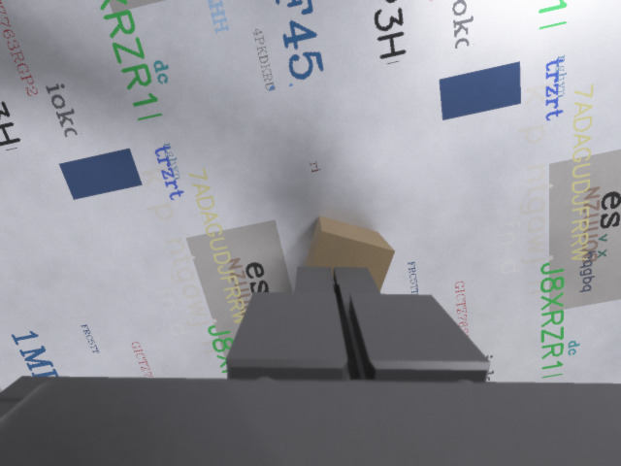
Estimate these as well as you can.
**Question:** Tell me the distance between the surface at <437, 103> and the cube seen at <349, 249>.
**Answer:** approximately 8.7 cm

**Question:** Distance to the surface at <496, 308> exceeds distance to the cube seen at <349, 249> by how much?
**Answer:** approximately 4.5 cm

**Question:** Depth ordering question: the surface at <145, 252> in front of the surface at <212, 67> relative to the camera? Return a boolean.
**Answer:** false

